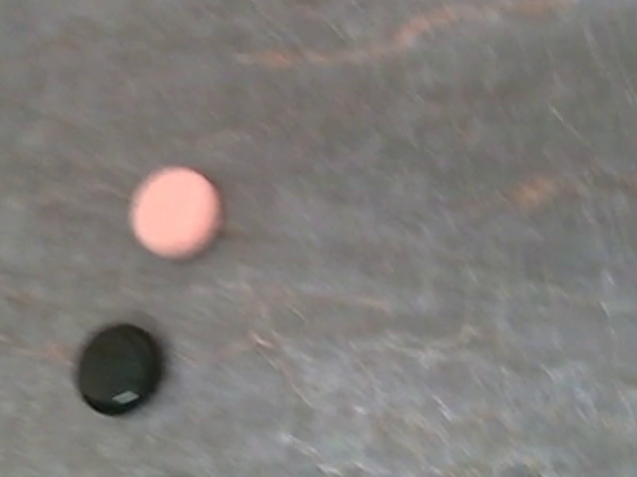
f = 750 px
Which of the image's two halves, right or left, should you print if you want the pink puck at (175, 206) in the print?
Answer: Left
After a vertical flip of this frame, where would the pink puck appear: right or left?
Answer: Left
